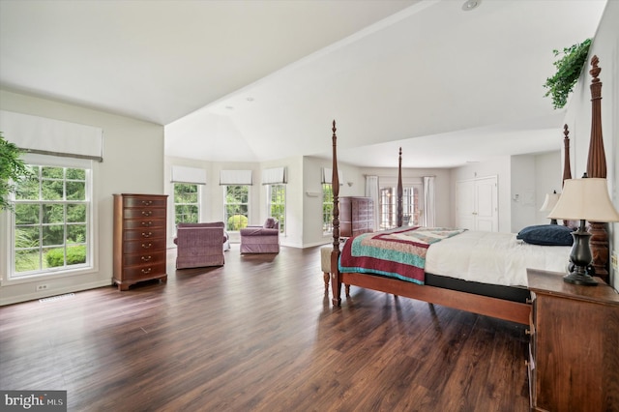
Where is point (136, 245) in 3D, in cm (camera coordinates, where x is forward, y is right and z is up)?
(390, -251, -57)

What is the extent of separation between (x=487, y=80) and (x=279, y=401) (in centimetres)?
437

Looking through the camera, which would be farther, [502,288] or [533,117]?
[533,117]

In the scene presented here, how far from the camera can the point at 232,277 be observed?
173 inches

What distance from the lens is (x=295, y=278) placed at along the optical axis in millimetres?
4312

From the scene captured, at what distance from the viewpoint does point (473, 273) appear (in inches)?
93.0

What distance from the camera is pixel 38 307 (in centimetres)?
311

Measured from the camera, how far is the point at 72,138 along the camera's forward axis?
355 centimetres

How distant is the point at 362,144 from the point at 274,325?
14.0ft

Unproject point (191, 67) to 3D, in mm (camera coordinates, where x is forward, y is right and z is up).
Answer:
(2793, -1223, 1444)

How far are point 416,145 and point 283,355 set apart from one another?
5020mm

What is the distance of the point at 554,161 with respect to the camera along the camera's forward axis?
6273 mm

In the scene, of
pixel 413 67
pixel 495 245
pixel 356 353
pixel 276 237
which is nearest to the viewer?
pixel 356 353

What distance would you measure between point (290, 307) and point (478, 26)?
12.4ft

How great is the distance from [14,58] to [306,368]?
3.89 meters

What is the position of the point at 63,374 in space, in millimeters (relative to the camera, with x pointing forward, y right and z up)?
(1884, -1728, -1185)

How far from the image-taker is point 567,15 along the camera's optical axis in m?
2.63

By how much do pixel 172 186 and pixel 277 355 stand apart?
6294 millimetres

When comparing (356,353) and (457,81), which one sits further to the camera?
(457,81)

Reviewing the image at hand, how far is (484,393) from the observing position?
170 cm

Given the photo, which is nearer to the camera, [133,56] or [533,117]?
[133,56]

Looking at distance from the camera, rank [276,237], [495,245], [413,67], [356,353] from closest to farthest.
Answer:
[356,353]
[495,245]
[413,67]
[276,237]

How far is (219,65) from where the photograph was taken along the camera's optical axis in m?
2.76
